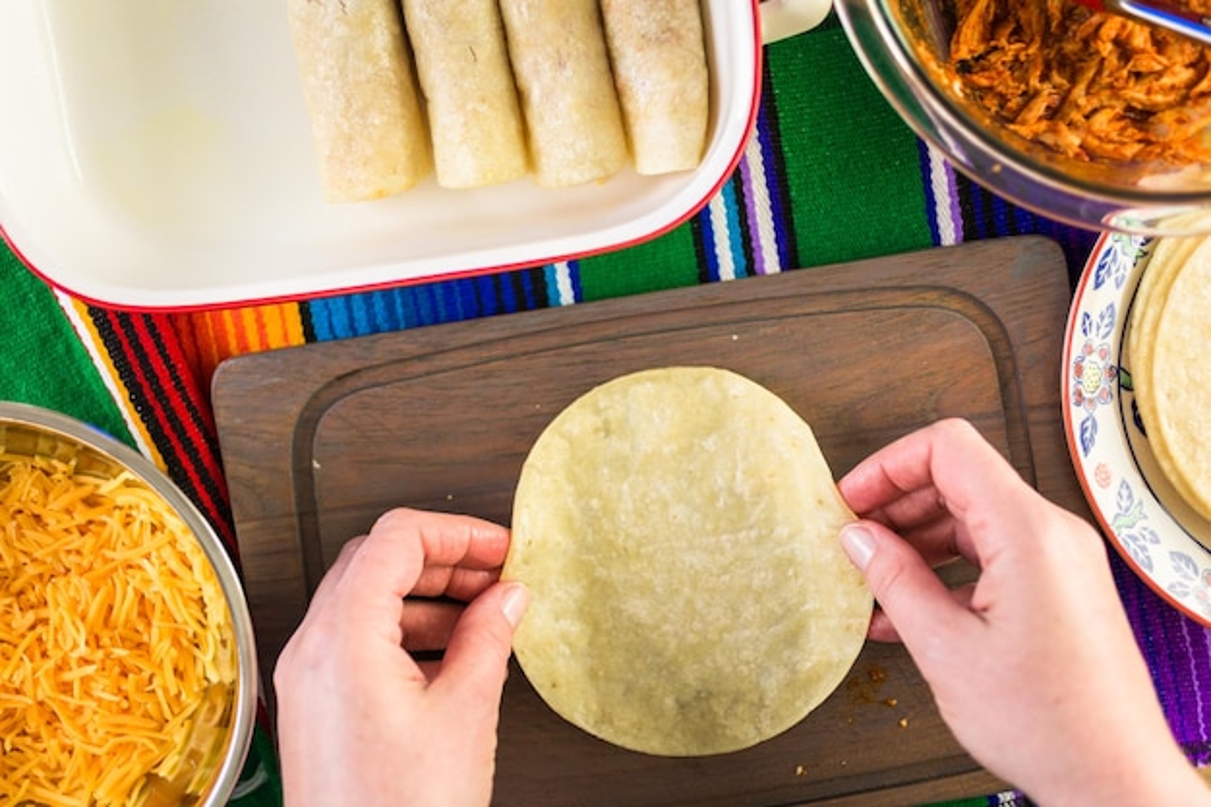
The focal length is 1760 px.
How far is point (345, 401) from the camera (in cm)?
71.2
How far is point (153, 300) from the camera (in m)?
0.665
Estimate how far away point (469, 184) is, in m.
0.681
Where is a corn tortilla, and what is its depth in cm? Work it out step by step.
Pixel: (681, 566)
Edges: (647, 372), (720, 751)
Span in the image = √((720 − 647)² + (751 − 372)²) = 386 px
Real span ≈ 15.3 cm
Distance = focal length × real span ÷ span in the image = 1760 × 15.3 ÷ 386 = 69.8 cm
